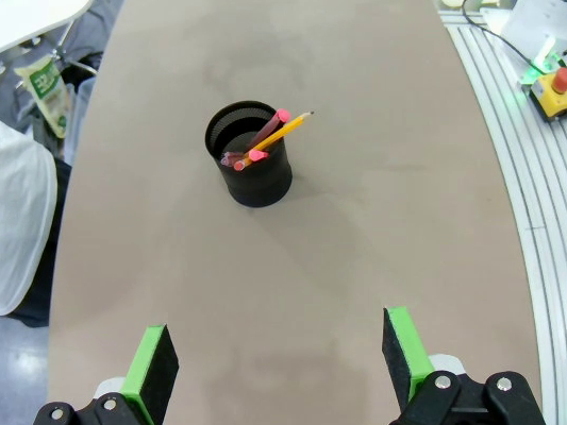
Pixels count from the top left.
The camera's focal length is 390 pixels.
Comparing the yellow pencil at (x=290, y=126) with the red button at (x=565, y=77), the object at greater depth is the red button.
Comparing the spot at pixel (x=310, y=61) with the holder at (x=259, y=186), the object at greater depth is the spot at pixel (x=310, y=61).
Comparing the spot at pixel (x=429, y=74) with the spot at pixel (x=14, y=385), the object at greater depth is the spot at pixel (x=14, y=385).
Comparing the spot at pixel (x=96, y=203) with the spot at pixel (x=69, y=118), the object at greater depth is the spot at pixel (x=69, y=118).
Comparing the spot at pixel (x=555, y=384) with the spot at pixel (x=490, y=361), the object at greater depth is the spot at pixel (x=555, y=384).
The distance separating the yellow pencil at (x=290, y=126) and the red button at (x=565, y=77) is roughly 55.4 centimetres.
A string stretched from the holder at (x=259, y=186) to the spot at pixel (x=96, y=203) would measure 24.4 centimetres.
